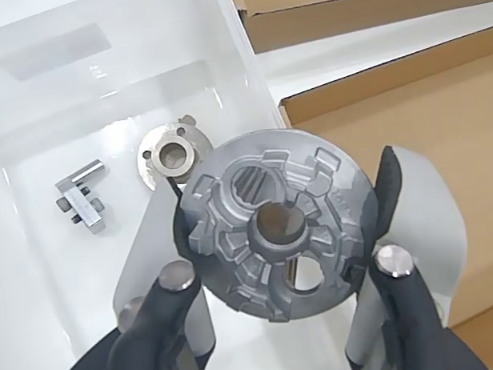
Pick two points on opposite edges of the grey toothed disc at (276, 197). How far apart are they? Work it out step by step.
Physical span ≈ 5.3 cm
Edge pixels: (262, 131), (303, 317)
Apparent span = √((303 − 262)² + (317 − 131)²) = 190 px
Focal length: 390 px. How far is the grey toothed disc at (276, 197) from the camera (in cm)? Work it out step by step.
Distance from the camera = focal length × physical span / apparent span = 390 × 5.3 / 190 = 10.9 cm
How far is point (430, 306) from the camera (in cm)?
7.9
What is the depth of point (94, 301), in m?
0.27
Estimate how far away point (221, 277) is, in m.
0.11
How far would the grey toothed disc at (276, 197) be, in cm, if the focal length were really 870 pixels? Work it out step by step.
Distance from the camera = focal length × physical span / apparent span = 870 × 5.3 / 190 = 24.3 cm
